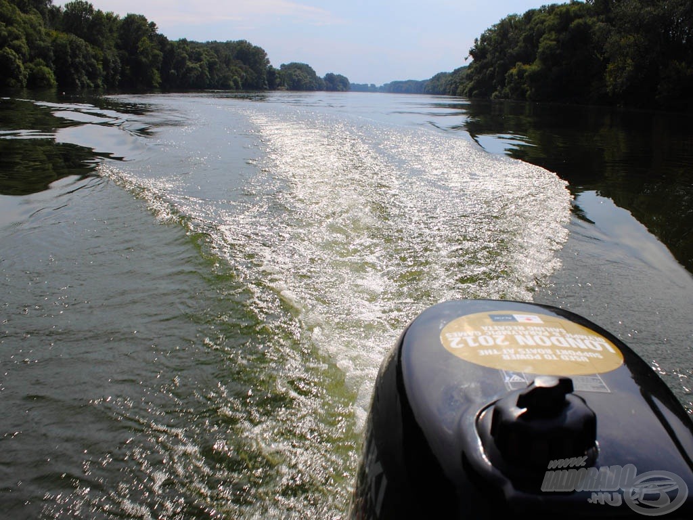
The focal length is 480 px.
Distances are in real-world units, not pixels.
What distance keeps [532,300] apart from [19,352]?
384cm

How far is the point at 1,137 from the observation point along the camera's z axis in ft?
40.4

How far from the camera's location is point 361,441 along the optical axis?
8.30ft

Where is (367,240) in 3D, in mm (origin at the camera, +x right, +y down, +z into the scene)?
(224, -209, 5164)

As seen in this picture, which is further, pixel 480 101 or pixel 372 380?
pixel 480 101

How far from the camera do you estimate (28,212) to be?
627cm

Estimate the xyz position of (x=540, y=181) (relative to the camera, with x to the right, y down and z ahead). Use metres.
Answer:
(3.45, -1.40, 8.47)

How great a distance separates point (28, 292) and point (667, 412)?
14.9 feet

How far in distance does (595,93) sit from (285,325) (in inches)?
1976

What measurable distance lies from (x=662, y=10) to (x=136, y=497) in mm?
45004

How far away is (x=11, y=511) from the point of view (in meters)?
2.15

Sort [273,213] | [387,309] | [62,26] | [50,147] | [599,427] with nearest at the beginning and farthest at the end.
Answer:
1. [599,427]
2. [387,309]
3. [273,213]
4. [50,147]
5. [62,26]

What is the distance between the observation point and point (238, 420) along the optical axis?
2.66 m

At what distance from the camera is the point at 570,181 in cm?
876

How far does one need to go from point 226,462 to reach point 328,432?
0.54 meters

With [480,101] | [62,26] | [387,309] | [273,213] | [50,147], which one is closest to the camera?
[387,309]

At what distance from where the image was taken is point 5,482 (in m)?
2.30

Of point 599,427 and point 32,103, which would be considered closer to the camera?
point 599,427

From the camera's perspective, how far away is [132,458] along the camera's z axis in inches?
95.5

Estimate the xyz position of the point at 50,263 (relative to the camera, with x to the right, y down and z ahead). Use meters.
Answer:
(-2.89, 0.04, 4.65)

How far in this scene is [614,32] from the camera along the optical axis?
4062 cm

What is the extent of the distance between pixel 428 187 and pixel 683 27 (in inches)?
1562

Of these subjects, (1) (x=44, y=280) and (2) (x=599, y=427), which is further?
(1) (x=44, y=280)
